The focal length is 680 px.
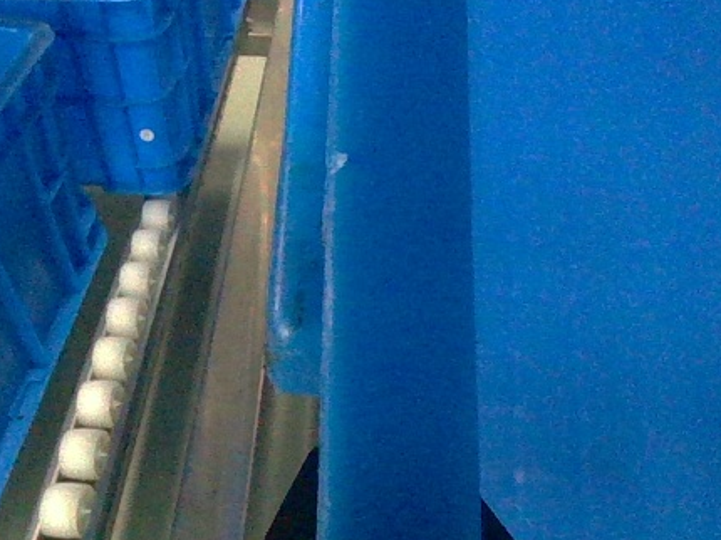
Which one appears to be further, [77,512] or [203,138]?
[203,138]

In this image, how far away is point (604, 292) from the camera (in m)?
0.25

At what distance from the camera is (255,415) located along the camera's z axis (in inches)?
14.42

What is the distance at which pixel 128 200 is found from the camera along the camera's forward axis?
54.7 cm

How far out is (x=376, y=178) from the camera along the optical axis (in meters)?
0.07

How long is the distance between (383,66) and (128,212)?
0.50 m

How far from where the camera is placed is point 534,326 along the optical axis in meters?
0.24

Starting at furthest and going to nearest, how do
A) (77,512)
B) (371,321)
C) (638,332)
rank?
(77,512) → (638,332) → (371,321)

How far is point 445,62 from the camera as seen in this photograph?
0.08 metres

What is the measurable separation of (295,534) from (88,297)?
0.46 metres

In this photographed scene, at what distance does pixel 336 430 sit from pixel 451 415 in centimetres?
1.1

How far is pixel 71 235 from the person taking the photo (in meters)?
0.45

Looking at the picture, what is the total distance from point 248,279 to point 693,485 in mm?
332

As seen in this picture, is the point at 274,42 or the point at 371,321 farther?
the point at 274,42

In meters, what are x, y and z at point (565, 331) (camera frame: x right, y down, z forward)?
(0.072, 0.022, 0.242)

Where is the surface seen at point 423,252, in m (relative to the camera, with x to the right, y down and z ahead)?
(0.006, -0.002, 0.069)

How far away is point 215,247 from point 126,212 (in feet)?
0.26

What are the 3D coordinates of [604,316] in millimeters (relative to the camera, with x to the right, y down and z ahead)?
(86, 17, 245)

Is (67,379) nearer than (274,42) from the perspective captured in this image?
Yes

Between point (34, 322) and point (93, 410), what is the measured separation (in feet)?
0.21

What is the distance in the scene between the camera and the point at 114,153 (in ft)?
1.66

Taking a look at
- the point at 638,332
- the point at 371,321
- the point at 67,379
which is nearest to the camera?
the point at 371,321

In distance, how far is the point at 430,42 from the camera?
8.0cm
